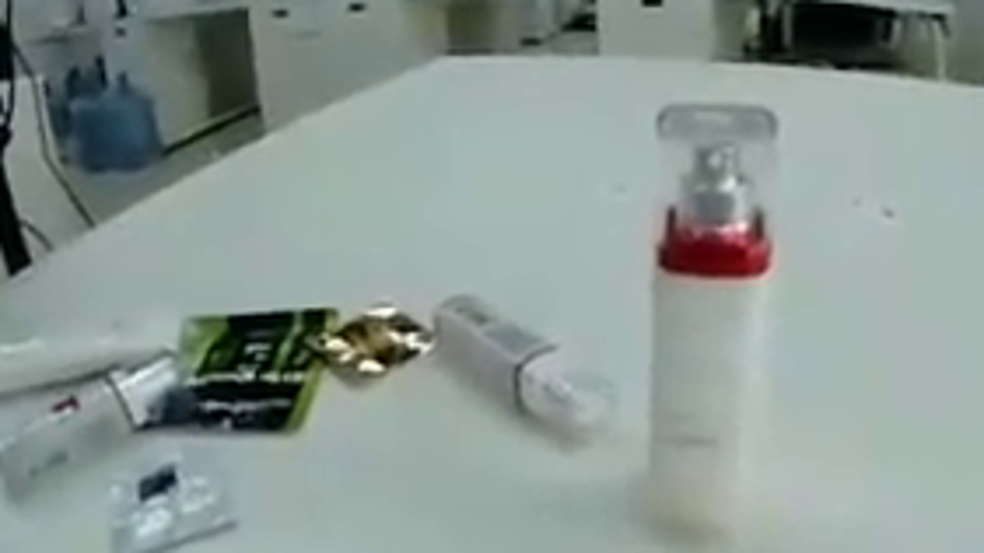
**Could you tell me the width of the white bottle at (712, 257)?
A: 17 millimeters
B: 36 millimeters**
B

**From this vantage point, how far off is the white bottle at (712, 257)?
A: 52 millimeters
B: 109 millimeters
C: 230 millimeters
D: 486 millimeters**
C

